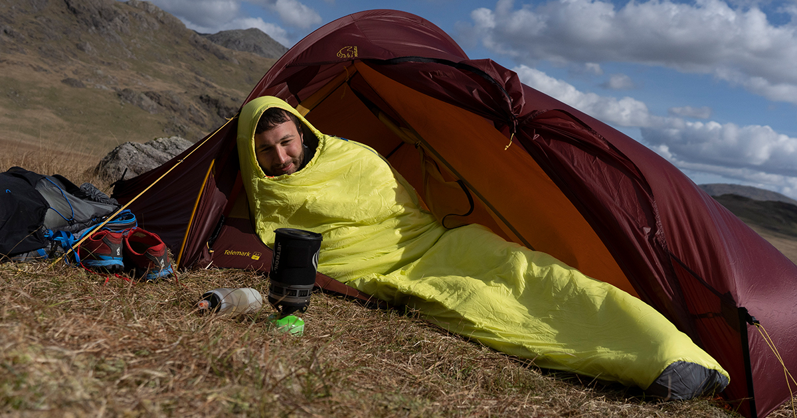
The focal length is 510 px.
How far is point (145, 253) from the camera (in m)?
2.846
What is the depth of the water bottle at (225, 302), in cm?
235.0
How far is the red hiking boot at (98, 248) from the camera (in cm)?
282.6
